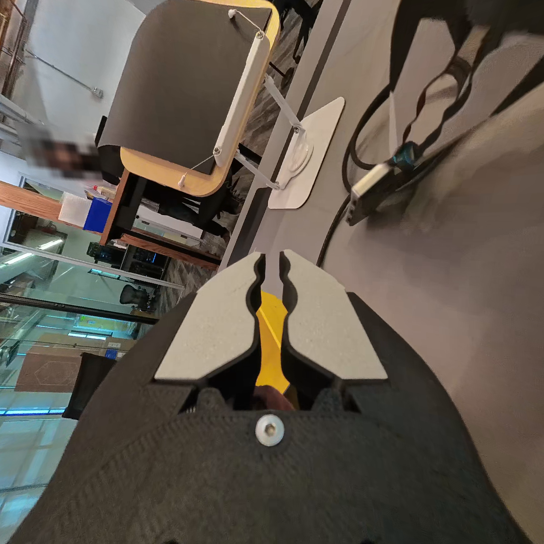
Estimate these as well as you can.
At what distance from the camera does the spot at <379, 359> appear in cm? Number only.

6.8

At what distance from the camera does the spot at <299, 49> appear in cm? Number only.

275.0

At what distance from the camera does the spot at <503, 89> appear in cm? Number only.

13.8

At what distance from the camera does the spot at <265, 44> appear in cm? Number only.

36.6

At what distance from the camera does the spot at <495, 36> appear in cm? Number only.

12.2

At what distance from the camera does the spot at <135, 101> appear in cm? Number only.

44.6

